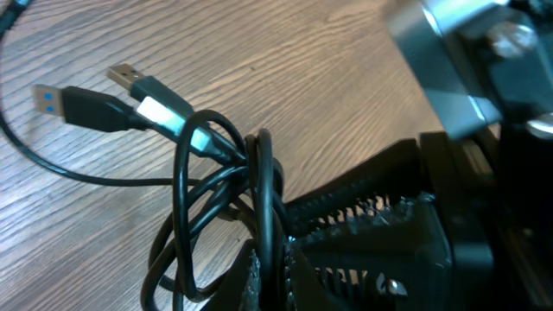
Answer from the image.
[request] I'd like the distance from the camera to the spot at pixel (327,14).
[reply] 50.4 cm
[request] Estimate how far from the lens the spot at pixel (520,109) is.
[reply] 6.3 cm
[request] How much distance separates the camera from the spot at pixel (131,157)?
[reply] 28.7 cm
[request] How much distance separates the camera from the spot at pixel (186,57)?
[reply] 33.9 cm
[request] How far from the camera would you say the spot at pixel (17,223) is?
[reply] 23.1 cm
